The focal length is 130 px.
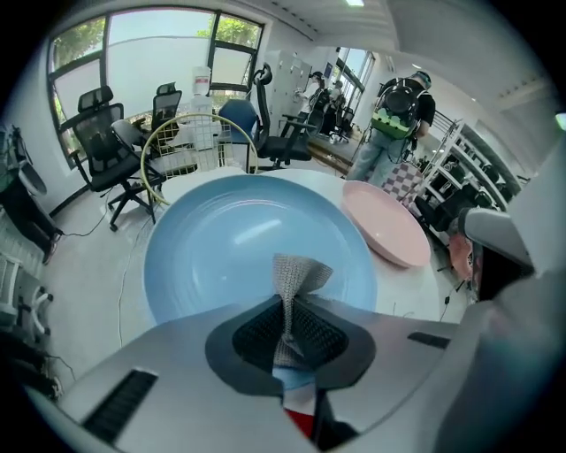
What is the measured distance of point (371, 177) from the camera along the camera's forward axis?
1.29 metres

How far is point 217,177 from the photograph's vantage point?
608mm

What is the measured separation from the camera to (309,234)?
0.20 m

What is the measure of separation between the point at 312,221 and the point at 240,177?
12.8 centimetres

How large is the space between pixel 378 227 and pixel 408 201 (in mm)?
1444

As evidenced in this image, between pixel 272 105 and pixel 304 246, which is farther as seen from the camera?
pixel 272 105

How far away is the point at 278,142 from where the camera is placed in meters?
1.20

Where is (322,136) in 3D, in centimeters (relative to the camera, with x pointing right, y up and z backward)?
(107.7, 261.1, -328.1)

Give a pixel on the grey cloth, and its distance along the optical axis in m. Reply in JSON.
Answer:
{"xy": [299, 272], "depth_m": 0.098}

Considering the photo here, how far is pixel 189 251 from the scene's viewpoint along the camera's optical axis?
0.453 feet

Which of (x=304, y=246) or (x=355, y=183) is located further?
(x=355, y=183)

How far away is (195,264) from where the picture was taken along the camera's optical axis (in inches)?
5.31

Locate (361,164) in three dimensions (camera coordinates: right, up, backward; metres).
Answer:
(0.860, 0.723, -1.291)

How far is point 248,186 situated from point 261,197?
2.7 centimetres

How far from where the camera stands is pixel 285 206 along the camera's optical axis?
0.684 ft

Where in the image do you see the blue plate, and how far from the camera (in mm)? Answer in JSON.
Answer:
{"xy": [221, 248], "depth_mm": 157}

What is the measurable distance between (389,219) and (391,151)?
1235mm

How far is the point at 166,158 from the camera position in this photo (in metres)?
0.76

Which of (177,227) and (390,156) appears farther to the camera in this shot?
(390,156)
